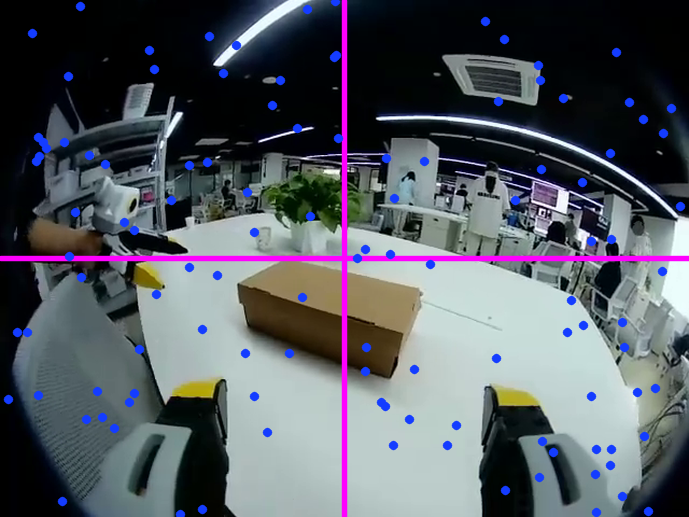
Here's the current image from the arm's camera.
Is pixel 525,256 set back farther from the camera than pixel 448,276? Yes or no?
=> Yes
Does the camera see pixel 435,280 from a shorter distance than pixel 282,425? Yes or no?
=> No
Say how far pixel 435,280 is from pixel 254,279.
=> Roughly 53.9 cm
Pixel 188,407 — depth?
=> Roughly 6.5 cm
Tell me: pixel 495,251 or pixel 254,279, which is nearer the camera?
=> Pixel 254,279
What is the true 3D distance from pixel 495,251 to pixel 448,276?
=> Roughly 247.6 cm
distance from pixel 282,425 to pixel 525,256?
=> Roughly 290.1 cm
